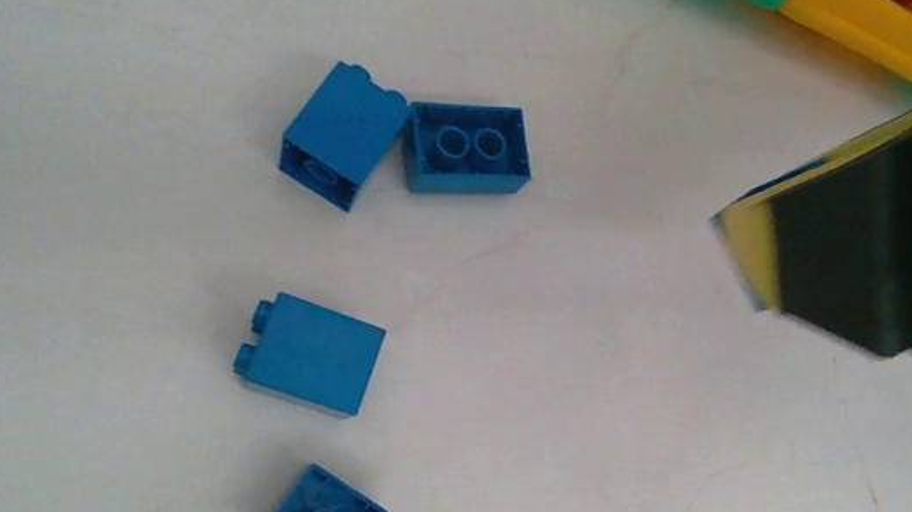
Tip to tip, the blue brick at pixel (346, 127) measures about 47 mm.
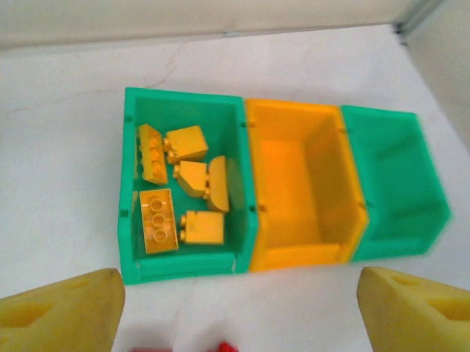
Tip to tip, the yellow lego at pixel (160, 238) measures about 64 mm.
